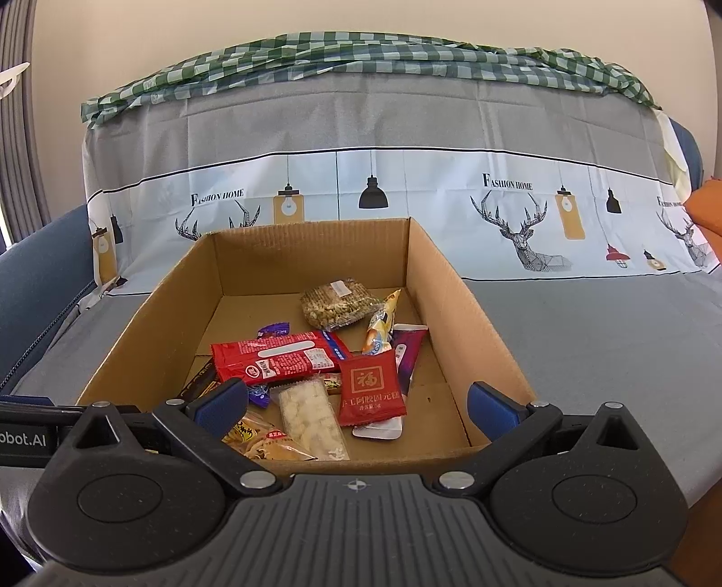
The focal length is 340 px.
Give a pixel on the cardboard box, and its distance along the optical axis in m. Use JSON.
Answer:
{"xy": [456, 289], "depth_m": 0.281}

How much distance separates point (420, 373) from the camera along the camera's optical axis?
0.325 m

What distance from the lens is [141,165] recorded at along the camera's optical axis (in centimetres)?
58.2

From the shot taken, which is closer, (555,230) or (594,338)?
(594,338)

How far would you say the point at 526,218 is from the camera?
2.094 ft

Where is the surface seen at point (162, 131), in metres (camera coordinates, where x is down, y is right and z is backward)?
(-0.370, -0.421, -0.569)

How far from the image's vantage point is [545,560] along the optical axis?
0.033 meters

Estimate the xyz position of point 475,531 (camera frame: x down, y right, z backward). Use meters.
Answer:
(0.036, 0.019, -0.042)

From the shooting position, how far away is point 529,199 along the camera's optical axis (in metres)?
0.640

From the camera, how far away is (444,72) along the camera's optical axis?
0.582 metres

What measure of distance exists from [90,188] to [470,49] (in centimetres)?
89.5

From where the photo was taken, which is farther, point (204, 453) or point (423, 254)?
point (423, 254)

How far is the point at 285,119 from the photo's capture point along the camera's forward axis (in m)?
0.597

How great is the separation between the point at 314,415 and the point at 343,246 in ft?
0.813

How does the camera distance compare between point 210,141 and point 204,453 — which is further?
point 210,141

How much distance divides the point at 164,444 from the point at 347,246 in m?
0.382

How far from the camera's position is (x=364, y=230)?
16.86 inches

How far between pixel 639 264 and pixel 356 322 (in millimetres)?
685
